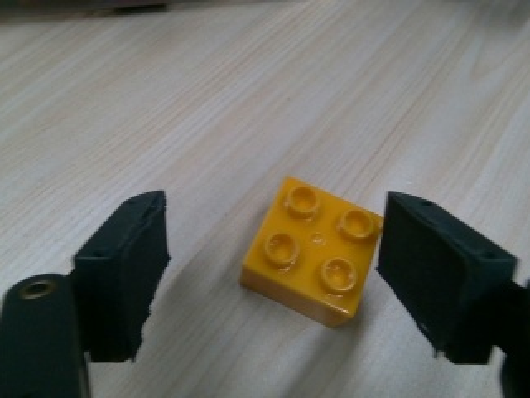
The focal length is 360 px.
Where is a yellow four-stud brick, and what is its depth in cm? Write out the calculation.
Location: (312, 247)
Opposite edges: (290, 307), (339, 198)
Size in the image = sqrt((339 - 290)^2 + (307 - 198)^2) = 120 px
Physical size ≈ 3.6 cm
Depth = focal length * physical size / size in the image = 360 * 3.6 / 120 = 10.8 cm
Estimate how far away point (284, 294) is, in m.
0.103
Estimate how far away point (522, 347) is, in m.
0.061
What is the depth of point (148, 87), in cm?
15.1
